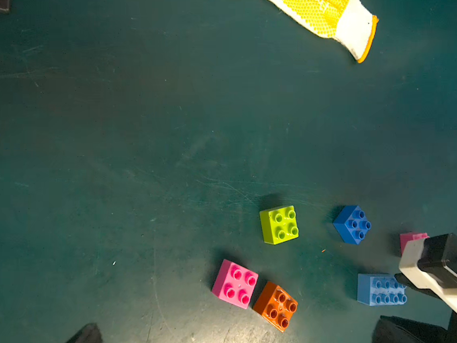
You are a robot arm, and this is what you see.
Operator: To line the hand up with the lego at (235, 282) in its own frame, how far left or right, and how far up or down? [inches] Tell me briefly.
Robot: Move 0.1 inches left and 4.5 inches down.
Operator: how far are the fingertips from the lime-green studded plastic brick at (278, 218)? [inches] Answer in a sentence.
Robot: The lime-green studded plastic brick at (278, 218) is located 7.1 inches from the end effector's fingertips.
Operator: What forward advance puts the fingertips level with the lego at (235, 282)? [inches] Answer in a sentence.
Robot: Along the gripper's pointing direction, the lego at (235, 282) lies ahead of the fingertips by 4.3 inches.
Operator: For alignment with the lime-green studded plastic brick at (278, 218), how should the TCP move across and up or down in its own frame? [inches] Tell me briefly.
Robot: Go 1.6 inches right and 3.2 inches down.
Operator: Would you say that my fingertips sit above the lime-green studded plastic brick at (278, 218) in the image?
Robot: No.
